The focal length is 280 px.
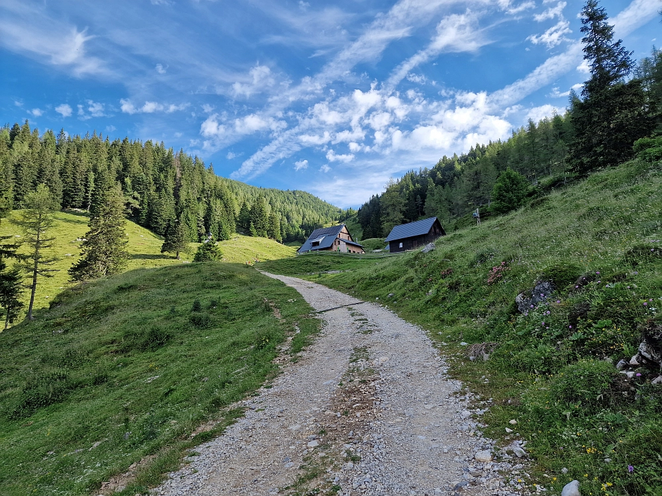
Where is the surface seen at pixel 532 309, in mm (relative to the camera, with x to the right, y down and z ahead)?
(7377, 2241, 10195)

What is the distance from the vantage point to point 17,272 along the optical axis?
94.5 ft

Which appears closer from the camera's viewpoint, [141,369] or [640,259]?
[640,259]

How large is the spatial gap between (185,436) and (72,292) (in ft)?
152

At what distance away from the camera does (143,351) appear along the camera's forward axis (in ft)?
65.6

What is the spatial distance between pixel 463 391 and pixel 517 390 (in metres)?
1.36

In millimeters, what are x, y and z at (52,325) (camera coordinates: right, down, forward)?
(-29790, 8253, 29812)

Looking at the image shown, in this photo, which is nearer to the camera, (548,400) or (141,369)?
(548,400)

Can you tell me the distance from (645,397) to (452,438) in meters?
3.59

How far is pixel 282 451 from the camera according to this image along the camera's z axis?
693 centimetres

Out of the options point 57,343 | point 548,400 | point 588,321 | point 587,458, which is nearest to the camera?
point 587,458

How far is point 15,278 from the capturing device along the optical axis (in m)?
28.1

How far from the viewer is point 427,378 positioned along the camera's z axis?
30.9 ft

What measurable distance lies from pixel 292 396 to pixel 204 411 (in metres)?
3.07

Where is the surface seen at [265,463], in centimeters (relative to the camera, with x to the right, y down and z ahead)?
(-153, 506, 652)

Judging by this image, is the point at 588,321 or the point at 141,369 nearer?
the point at 588,321

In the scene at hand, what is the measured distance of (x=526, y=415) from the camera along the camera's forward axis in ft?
20.6

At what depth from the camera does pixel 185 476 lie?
6.50 metres

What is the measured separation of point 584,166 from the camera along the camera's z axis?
32406 millimetres

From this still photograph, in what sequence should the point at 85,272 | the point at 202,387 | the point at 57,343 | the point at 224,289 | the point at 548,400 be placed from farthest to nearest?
the point at 85,272 > the point at 224,289 > the point at 57,343 > the point at 202,387 > the point at 548,400

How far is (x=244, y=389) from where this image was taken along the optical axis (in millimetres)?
11023

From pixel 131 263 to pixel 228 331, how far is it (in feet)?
205

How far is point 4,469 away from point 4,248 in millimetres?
31774
